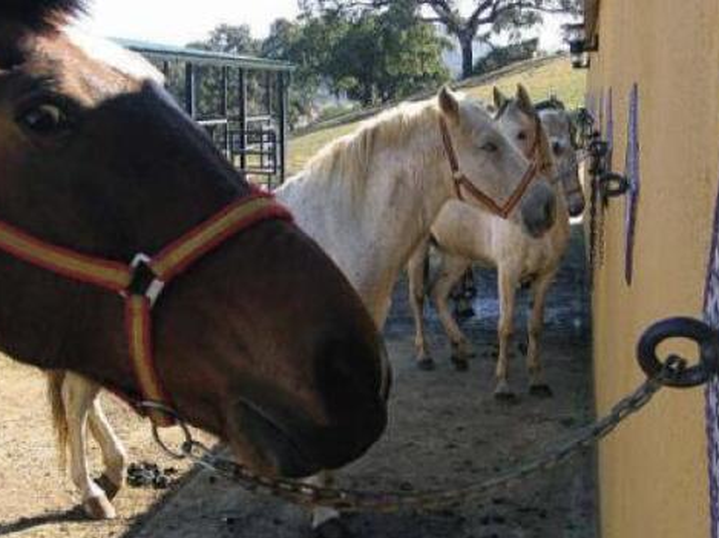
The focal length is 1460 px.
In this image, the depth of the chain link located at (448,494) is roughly 1.99 metres.
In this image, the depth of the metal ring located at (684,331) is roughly 1.66 metres.
